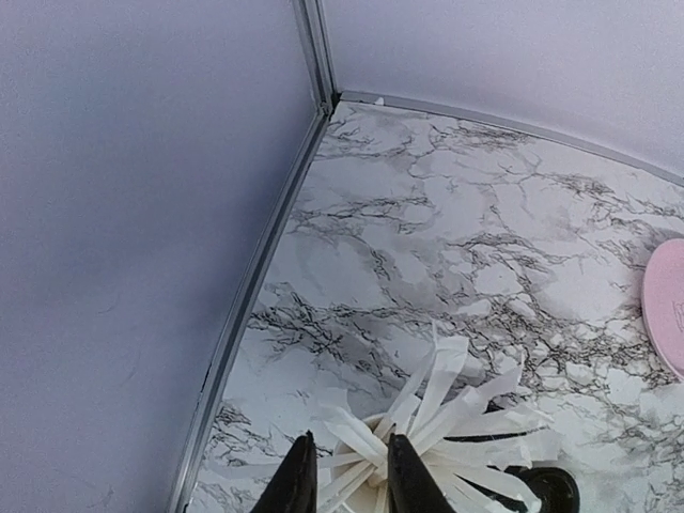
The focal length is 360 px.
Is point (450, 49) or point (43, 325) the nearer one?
Point (43, 325)
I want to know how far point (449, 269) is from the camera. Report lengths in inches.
About 15.8 inches
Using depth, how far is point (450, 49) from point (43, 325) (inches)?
About 21.4 inches
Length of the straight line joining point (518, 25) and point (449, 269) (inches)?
About 12.9 inches
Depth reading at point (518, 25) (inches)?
About 13.9 inches
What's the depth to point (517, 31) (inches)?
About 14.2 inches
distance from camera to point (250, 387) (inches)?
About 14.7 inches
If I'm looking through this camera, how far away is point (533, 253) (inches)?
About 15.6 inches
